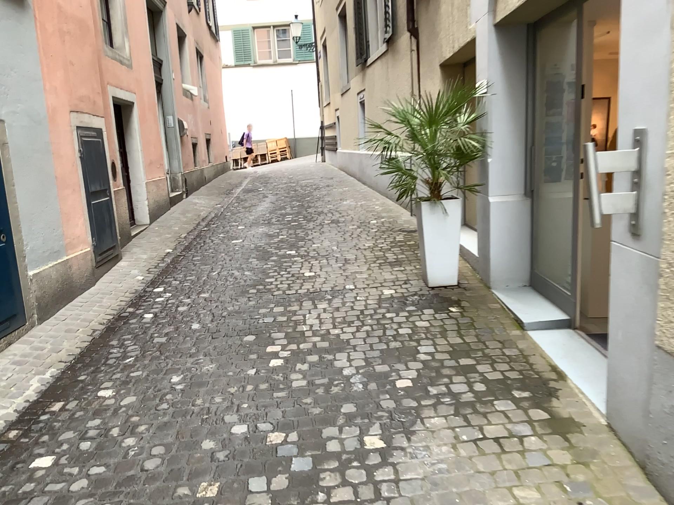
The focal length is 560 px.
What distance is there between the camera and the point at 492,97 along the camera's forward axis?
13.6ft

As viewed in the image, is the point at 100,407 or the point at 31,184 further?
the point at 31,184

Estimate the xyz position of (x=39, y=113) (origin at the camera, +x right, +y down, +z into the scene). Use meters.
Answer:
(-2.16, -1.03, 4.14)

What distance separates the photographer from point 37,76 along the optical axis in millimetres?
4121

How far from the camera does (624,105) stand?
2152 mm

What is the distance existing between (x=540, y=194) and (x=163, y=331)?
117 inches

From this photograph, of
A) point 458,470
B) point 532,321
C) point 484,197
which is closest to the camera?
point 458,470

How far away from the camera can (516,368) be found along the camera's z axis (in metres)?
3.06

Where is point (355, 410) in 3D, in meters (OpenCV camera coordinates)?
(0.12, 0.77, 2.74)

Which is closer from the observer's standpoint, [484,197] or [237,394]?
[237,394]

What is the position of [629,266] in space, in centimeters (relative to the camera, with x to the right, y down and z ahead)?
(114, 5, 214)

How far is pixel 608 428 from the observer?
96.3 inches

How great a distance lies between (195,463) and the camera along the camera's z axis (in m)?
2.42

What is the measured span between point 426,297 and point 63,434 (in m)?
2.64

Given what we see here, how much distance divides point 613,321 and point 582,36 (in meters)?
2.46

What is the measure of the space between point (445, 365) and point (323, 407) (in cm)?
78

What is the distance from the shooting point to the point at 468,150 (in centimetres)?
418

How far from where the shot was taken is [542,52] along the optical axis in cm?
417

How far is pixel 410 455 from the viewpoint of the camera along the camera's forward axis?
2.36 meters

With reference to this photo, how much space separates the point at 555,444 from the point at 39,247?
3.55 m

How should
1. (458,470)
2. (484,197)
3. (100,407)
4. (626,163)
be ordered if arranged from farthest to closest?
(484,197)
(100,407)
(458,470)
(626,163)

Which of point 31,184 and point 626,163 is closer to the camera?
point 626,163

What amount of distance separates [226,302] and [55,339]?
4.10ft
